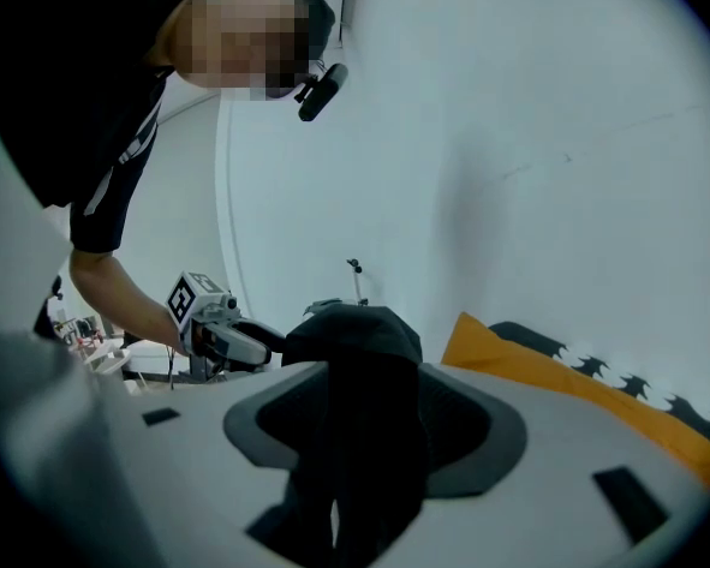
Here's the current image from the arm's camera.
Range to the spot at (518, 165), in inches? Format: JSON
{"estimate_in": 8.4}
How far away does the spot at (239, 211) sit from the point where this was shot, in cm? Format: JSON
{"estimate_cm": 98.3}
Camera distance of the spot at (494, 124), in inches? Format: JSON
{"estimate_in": 8.6}
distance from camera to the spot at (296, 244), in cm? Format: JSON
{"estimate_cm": 105.6}
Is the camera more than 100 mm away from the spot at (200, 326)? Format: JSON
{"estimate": true}
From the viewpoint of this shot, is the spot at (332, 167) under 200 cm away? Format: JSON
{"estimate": true}
